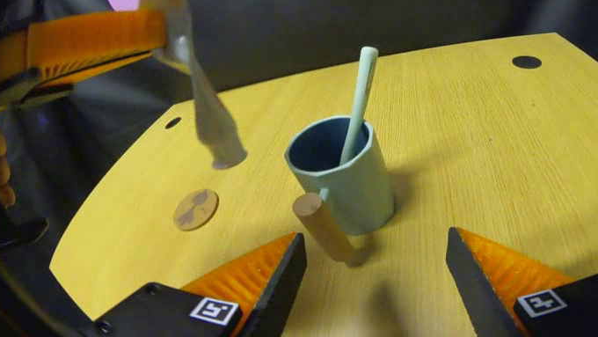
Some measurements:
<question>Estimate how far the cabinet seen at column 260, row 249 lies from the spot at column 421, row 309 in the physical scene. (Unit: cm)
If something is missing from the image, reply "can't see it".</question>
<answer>can't see it</answer>
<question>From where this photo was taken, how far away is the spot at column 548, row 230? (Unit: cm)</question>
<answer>16.2</answer>
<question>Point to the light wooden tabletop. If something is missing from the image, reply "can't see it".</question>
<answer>column 557, row 164</answer>
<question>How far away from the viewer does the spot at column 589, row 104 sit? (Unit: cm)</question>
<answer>20.5</answer>
